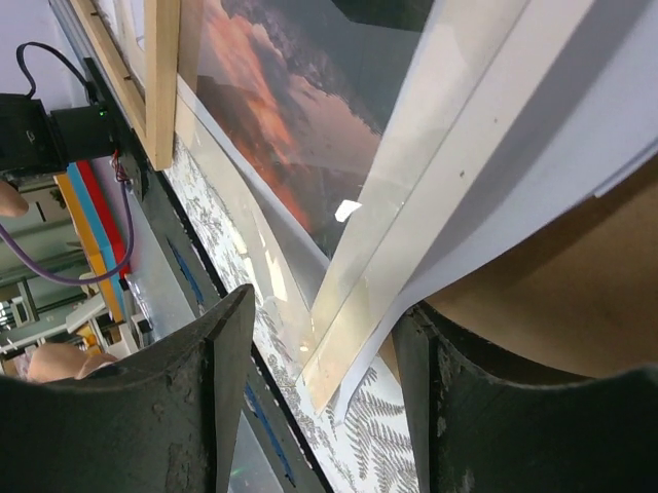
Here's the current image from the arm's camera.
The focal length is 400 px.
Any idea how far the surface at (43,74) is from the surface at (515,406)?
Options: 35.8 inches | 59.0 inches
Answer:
35.8 inches
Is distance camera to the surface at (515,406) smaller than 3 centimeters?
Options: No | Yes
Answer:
No
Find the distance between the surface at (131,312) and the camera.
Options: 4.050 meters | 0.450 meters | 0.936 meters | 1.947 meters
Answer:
0.936 meters
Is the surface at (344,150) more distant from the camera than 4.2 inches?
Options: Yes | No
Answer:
Yes
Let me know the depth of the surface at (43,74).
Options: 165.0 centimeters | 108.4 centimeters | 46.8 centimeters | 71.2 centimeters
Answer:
71.2 centimeters
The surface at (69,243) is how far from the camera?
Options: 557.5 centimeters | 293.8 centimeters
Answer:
557.5 centimeters
